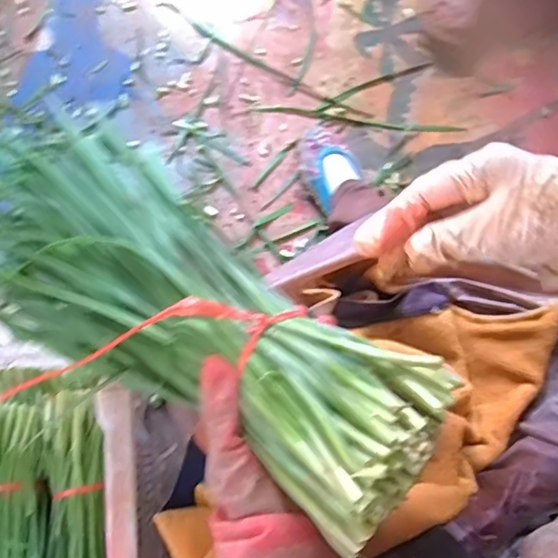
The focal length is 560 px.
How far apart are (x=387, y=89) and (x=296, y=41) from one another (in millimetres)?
192

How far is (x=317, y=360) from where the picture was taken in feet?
0.961

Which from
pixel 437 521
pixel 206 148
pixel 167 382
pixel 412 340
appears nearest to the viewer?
pixel 167 382

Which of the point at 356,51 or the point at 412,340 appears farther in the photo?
the point at 356,51

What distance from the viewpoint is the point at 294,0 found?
109.3cm

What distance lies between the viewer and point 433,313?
0.479m

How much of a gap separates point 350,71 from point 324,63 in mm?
49

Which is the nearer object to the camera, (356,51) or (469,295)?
(469,295)

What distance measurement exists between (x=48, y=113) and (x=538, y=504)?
927mm

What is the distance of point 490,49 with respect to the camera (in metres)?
1.040

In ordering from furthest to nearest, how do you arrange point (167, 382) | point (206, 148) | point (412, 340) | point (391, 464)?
point (206, 148) → point (412, 340) → point (167, 382) → point (391, 464)

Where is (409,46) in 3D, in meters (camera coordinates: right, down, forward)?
(0.243, -0.433, 1.072)

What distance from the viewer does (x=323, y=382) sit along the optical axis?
0.288 metres

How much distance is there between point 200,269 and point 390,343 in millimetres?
212

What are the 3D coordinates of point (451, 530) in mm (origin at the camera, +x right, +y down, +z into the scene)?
(114, 166, 366)

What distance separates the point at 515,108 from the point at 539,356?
0.697 meters

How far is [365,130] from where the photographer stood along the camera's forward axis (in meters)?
0.984

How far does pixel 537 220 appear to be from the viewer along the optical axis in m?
0.287

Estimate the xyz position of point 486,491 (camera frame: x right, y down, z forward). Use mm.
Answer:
(140, 144, 378)

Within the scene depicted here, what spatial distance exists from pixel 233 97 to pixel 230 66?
2.49 inches

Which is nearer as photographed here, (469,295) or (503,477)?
(503,477)

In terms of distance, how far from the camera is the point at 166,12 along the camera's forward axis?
1044 mm

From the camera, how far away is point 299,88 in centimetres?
101.3
